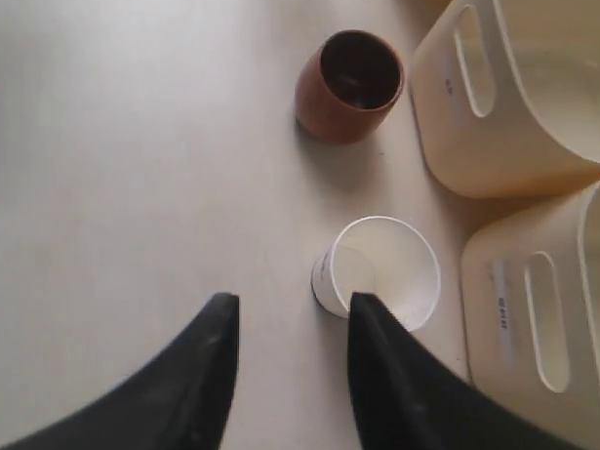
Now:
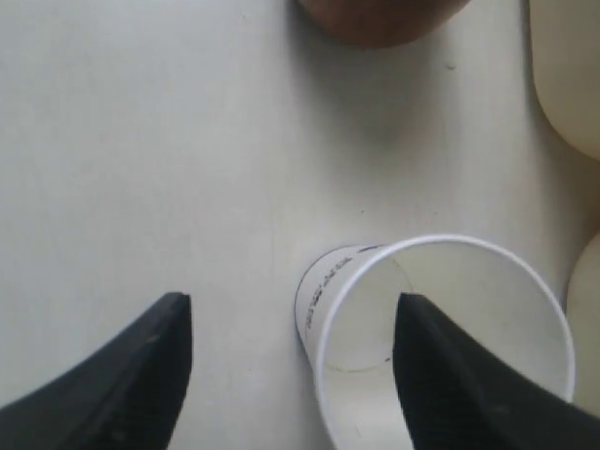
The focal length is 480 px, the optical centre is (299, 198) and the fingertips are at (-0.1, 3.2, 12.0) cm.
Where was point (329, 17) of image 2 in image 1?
[317, 130]
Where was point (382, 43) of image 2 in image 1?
[343, 142]
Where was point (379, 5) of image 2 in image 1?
[339, 124]
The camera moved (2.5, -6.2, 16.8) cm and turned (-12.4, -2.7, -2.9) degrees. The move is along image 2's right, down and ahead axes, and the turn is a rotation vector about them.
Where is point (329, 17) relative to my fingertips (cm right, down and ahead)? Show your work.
Same point in image 1: (317, 130)
Lens distortion: small, but the point shifts too little to triangulate reliably
Depth: about 18.1 cm
Right of the camera = (x - centre x) * depth / focal length = (329 - 299) * 18.1 / 480 = 1.1 cm
Down from the camera = (y - centre y) * depth / focal length = (17 - 198) * 18.1 / 480 = -6.8 cm
From the fingertips = (right, down, depth) - fingertips = (1.1, -6.8, 18.1) - (-0.1, 3.2, 12.0) = (1.2, -10.0, 6.1) cm
Between the fingers? no
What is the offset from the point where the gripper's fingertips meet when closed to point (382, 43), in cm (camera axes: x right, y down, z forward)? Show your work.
Same point in image 1: (343, 142)
Lens distortion: small
Without the rotation = (343, 142) rotated by (12.4, 2.7, 2.9) degrees = (374, 35)
Parallax in x = 374 - 382 = -8 px, too small to triangulate
Depth: about 18.7 cm
Right of the camera = (x - centre x) * depth / focal length = (382 - 299) * 18.7 / 480 = 3.2 cm
Down from the camera = (y - centre y) * depth / focal length = (43 - 198) * 18.7 / 480 = -6.0 cm
From the fingertips = (right, down, depth) - fingertips = (3.2, -6.0, 18.7) - (-0.1, 3.2, 12.0) = (3.3, -9.2, 6.7) cm
Between the fingers? no
